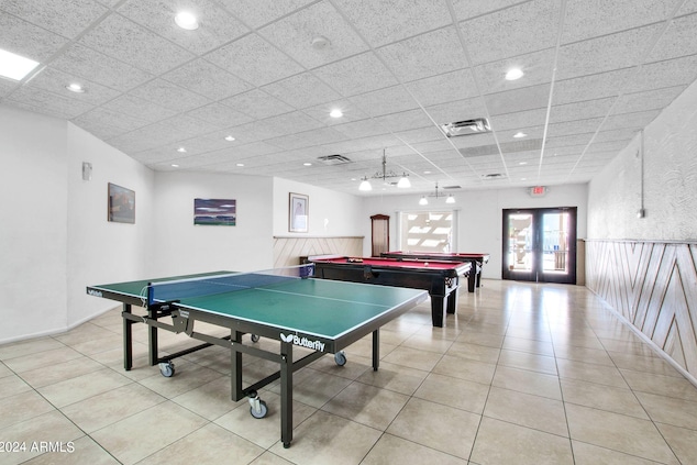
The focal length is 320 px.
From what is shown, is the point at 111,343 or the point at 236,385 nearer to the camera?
the point at 236,385

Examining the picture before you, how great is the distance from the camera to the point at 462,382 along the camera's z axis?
112 inches

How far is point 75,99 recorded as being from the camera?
3.53 m

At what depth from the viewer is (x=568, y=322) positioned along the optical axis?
4880 mm

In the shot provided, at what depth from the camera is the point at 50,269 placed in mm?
4072

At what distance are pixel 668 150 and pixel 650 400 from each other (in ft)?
9.04

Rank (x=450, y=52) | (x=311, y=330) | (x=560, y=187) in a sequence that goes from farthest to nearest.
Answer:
1. (x=560, y=187)
2. (x=450, y=52)
3. (x=311, y=330)

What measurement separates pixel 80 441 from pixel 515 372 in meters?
3.48

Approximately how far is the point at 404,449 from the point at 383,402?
546 millimetres

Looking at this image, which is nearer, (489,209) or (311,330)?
(311,330)

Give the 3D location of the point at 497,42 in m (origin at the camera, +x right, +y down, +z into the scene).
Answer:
(1.14, -1.45, 2.42)

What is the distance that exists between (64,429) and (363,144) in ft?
15.2

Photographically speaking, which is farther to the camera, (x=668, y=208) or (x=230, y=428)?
(x=668, y=208)

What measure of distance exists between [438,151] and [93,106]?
4898 mm

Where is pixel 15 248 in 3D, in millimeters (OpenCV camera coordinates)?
(-4019, 199, 3795)

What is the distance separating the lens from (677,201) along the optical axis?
3.34m

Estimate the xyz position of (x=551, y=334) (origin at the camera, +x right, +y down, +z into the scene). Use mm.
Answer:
(2730, 1378, 4260)

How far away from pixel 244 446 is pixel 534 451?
1.78 meters

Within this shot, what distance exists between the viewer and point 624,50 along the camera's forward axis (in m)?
2.49

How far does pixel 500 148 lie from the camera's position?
5352 mm

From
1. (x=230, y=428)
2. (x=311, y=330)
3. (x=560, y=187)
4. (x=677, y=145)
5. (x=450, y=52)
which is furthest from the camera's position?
(x=560, y=187)

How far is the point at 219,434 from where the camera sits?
2062 mm

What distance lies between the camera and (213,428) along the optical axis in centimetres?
213
